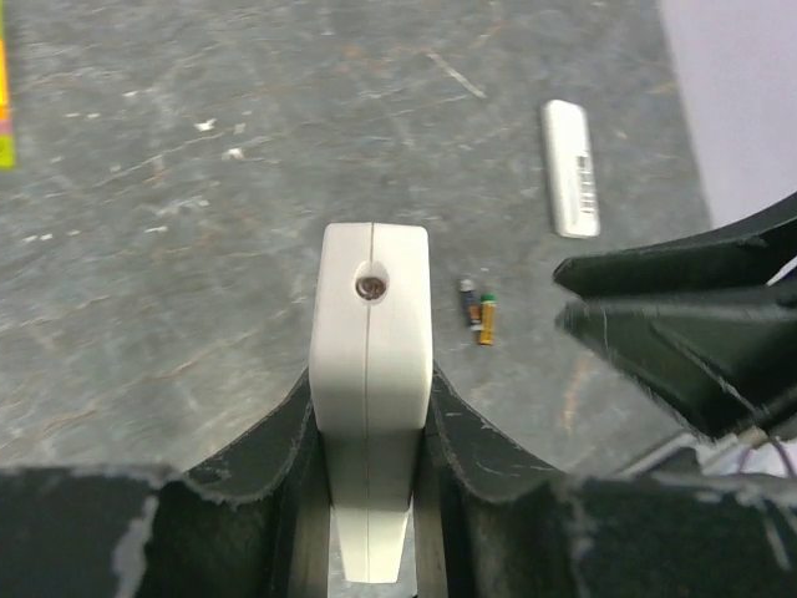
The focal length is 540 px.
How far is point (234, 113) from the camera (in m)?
0.357
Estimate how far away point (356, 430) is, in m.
0.100
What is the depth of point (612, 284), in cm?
25.1
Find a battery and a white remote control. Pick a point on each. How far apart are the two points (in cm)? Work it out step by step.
Battery: pixel (471, 305), depth ≈ 44.2 cm
White remote control: pixel (567, 140), depth ≈ 50.8 cm
Difference in the image plane ≈ 18.7 cm
Depth difference = 50.8 - 44.2 = 6.6 cm
Distance = √(difference in the image plane² + depth difference²) = √(18.7² + 6.6²) = 19.8 cm
